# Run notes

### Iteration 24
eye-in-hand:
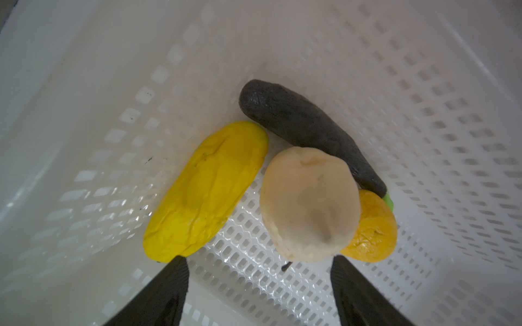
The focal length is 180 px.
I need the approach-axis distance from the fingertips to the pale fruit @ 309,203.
2.5 centimetres

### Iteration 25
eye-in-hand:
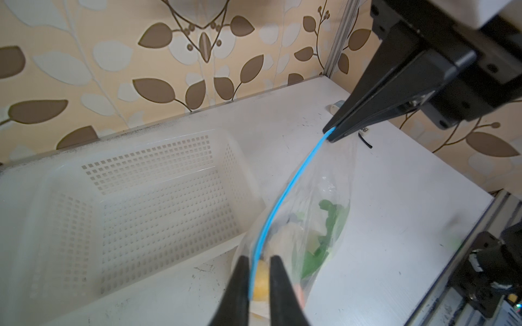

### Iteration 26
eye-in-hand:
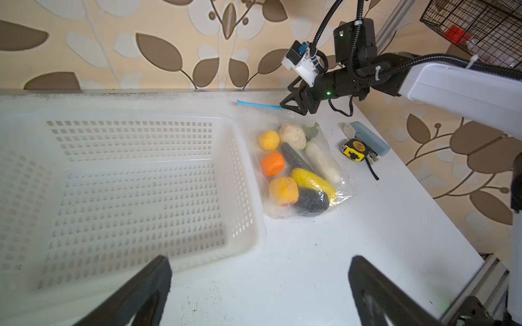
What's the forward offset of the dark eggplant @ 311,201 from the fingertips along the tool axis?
24.9 centimetres
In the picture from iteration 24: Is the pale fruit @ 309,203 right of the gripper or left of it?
right
